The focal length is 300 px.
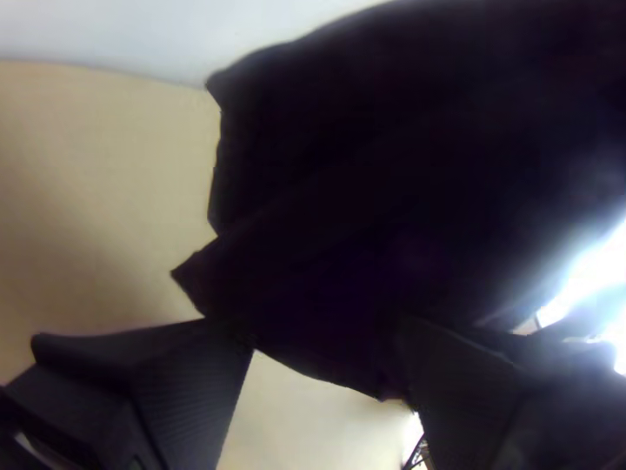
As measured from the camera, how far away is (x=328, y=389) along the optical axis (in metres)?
0.370

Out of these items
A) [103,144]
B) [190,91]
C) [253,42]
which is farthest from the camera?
[253,42]

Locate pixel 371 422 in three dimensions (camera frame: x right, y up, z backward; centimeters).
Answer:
(8.7, -28.5, -38.6)

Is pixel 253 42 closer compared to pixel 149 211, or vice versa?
pixel 149 211

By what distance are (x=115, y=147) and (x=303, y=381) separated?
1.284 ft

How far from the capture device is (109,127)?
0.324 m

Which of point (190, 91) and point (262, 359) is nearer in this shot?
point (262, 359)

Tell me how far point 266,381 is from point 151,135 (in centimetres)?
36.6

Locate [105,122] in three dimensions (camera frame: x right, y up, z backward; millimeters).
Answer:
(-288, 156, -321)

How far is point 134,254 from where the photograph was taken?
28.2cm

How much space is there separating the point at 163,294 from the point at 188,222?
106 mm

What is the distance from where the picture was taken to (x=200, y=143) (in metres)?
0.444

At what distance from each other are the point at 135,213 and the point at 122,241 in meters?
0.042

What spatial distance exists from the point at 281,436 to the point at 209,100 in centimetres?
56.6

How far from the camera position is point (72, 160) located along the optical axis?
26.4 centimetres

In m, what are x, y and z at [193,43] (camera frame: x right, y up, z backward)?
(-0.254, 0.399, -0.500)

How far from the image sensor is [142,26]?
396mm

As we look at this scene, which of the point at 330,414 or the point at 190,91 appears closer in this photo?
the point at 330,414

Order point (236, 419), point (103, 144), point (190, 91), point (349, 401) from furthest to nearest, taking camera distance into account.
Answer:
point (190, 91), point (349, 401), point (103, 144), point (236, 419)

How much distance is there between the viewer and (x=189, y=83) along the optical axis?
597 mm

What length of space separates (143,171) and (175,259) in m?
0.129

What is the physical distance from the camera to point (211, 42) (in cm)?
51.9

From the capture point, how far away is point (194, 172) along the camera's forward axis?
0.405 meters
